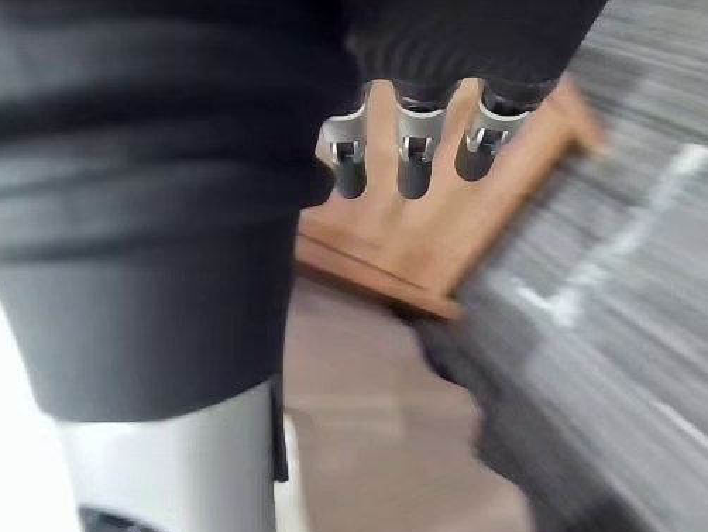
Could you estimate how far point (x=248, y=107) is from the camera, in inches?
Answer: Roughly 2.0 inches from the viewpoint.
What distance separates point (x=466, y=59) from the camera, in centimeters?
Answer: It's about 8.5 centimeters away.
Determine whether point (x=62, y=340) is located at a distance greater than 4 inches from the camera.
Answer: No.
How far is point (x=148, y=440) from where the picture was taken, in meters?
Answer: 0.061 meters from the camera.
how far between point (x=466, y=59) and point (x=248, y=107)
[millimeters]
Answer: My estimate is 54 millimeters.
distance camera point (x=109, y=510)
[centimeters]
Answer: Approximately 6.3 centimeters.
